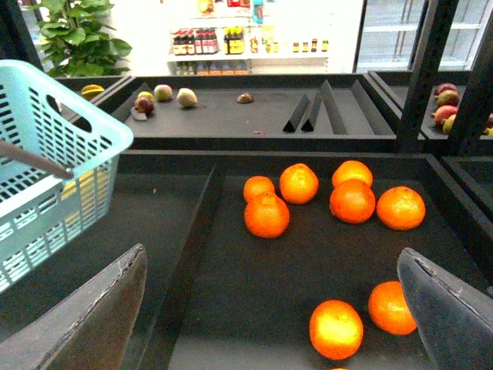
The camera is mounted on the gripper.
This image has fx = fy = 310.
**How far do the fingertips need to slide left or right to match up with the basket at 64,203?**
left 0.246m

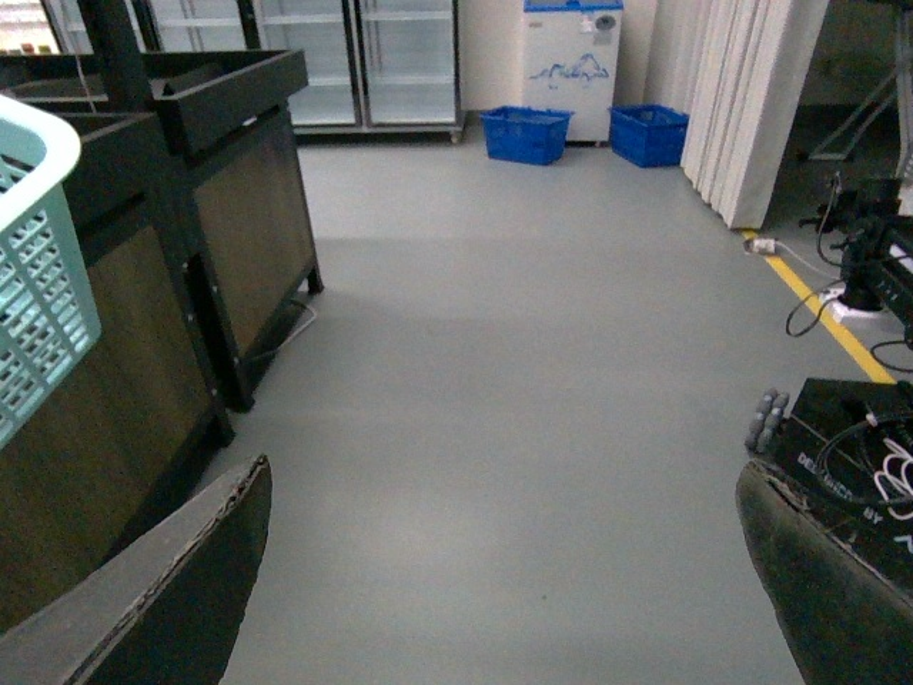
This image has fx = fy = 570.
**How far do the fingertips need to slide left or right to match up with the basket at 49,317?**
left 0.267m

